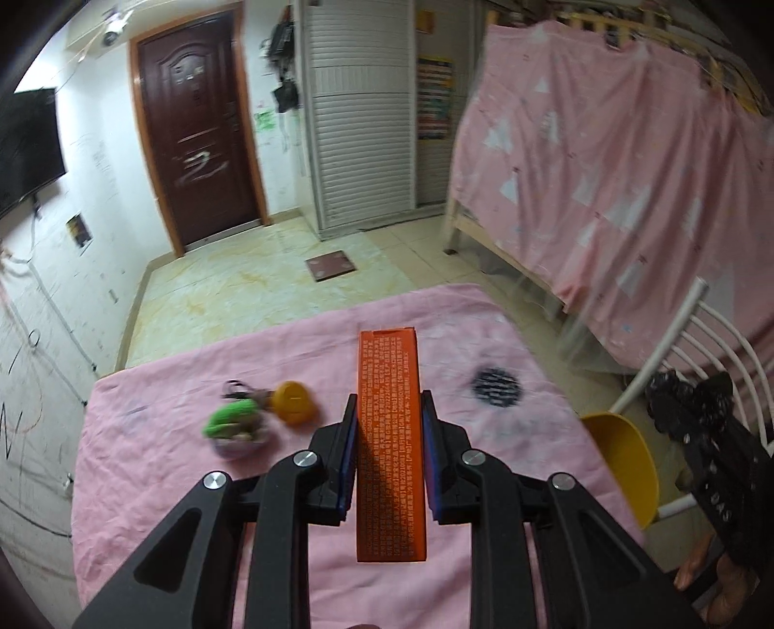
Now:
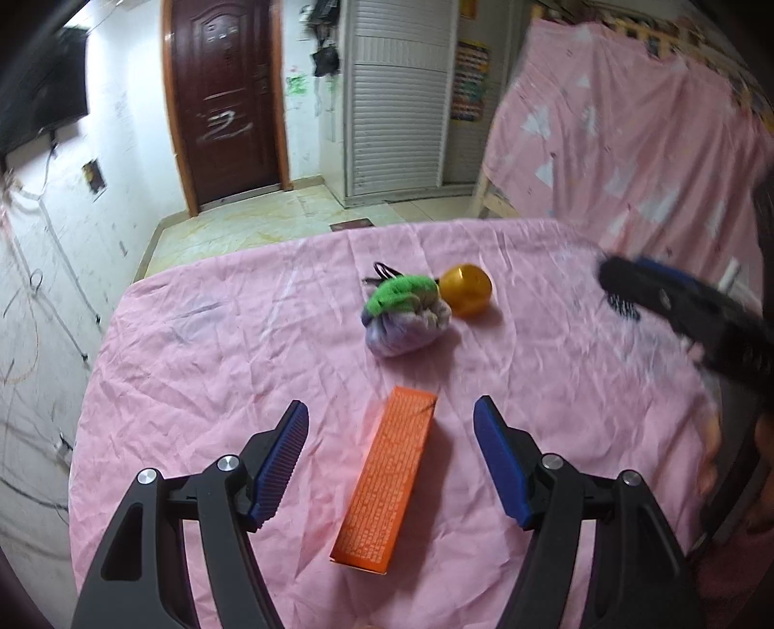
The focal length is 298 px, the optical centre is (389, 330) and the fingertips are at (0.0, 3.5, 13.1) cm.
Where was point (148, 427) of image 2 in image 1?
[111, 491]
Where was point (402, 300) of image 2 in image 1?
[219, 429]
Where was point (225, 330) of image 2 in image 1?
[147, 429]
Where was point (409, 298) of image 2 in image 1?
[224, 427]
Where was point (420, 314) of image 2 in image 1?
[233, 438]
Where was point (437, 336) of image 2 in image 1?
[257, 447]
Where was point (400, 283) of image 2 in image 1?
[220, 415]
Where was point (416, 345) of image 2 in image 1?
[242, 454]
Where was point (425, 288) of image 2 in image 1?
[243, 414]
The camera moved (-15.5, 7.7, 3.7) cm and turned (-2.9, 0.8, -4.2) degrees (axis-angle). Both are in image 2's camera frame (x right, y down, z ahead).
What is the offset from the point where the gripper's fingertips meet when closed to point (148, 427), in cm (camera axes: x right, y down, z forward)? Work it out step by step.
In image 1: (111, 491)
Lens distortion: too large to triangulate
Depth by eye ≈ 13.8 cm
Right of the camera ≈ -15.6 cm
Down from the camera ≈ 6.4 cm
From the fingertips = (right, down, depth) − fingertips = (-15.6, 6.4, 13.8) − (0.0, 3.5, 13.1) = (-15.6, 2.9, 0.7) cm
Is that point where the fingertips would close? no
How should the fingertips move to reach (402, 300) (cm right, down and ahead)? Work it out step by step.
In image 1: (219, 429)
Lens distortion: too large to triangulate
Depth by eye ≈ 16.9 cm
Right of the camera = (x − centre x) × depth ÷ focal length = (402 − 389) × 16.9 ÷ 298 = 0.7 cm
Down from the camera = (y − centre y) × depth ÷ focal length = (300 − 330) × 16.9 ÷ 298 = -1.7 cm
From the fingertips = (right, down, depth) − fingertips = (0.7, -1.7, 16.9) − (0.0, 3.5, 13.1) = (0.7, -5.2, 3.8) cm
Is that point where the fingertips would close? no
